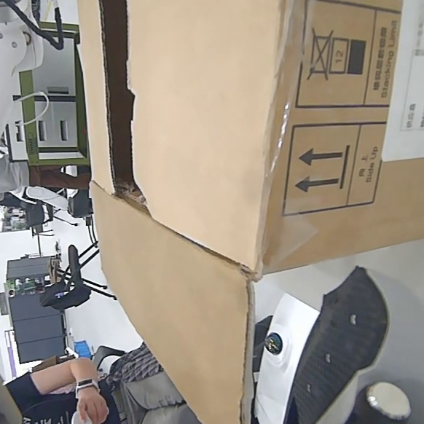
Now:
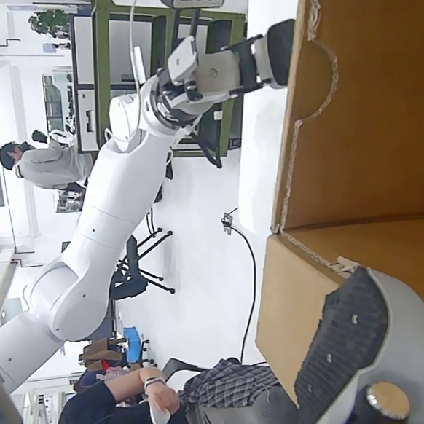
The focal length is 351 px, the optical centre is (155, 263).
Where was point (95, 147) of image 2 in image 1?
[25, 155]
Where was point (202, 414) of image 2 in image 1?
[125, 391]
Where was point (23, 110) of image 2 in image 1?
out of view
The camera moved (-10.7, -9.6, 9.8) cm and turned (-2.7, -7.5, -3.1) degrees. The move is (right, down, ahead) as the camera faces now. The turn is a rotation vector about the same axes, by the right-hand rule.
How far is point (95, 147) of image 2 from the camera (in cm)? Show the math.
Same point in image 1: (25, 155)
Lens distortion: small
Corrected for the turn = (25, 155) rotated by (2.7, 7.5, 3.1) degrees = (80, 136)
Parallax in x = 80 - 95 = -15 px
Pixels from centre = 80 - 155 = -75 px
Depth = (focal length · move right - pixels from centre · move ahead) / parallax = (351 · (-10.7) - (-75) · 9.8) / (-15) = (-3755.7 - (-735)) / (-15) = -3020.7 / (-15) = 201.4 cm
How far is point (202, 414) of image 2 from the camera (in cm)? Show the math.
Same point in image 1: (125, 391)
Lens distortion: small
Corrected for the turn = (125, 391) rotated by (2.7, 7.5, 3.1) degrees = (165, 372)
Parallax in y = 372 - 414 = -42 px
Pixels from centre = 372 - 263 = 109 px
Depth = (focal length · move down - pixels from centre · move ahead) / parallax = (351 · (-9.6) - 109 · 9.8) / (-42) = (-3369.6 - 1068.2) / (-42) = -4437.8 / (-42) = 105.7 cm
